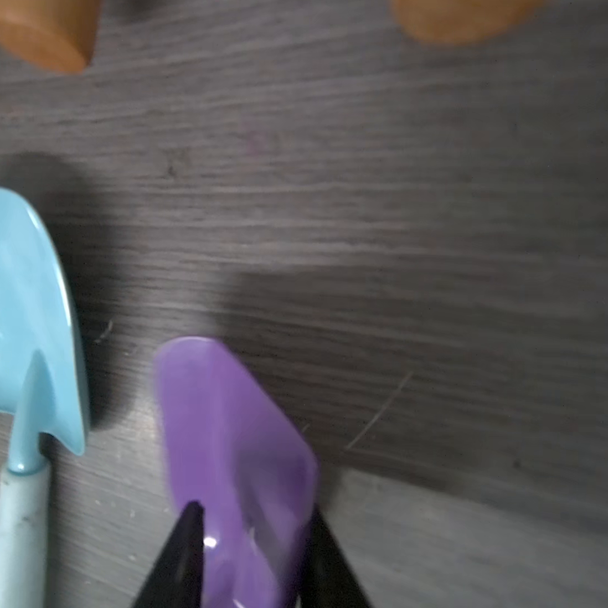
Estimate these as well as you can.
Would it be wrong to say the gripper is to the left of the shovel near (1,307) in the wrist camera image?

Yes

If the shovel and the wooden handle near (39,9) swapped places, would the shovel end up closer to the camera than it is now?

Yes

From the camera's view, which side of the gripper, left or right, is the same side the shovel is on?

Left

Turning the picture 90 degrees anticlockwise into portrait, which half would hold the wooden handle, the top or bottom?

Bottom

When rendering a z-buffer whose values increase with distance from the camera, which has the larger value, the shovel or the wooden handle?

The shovel

If I flick the wooden handle sideways toward whichever left-or-right border of the image is closest, does it go right or left?

Left

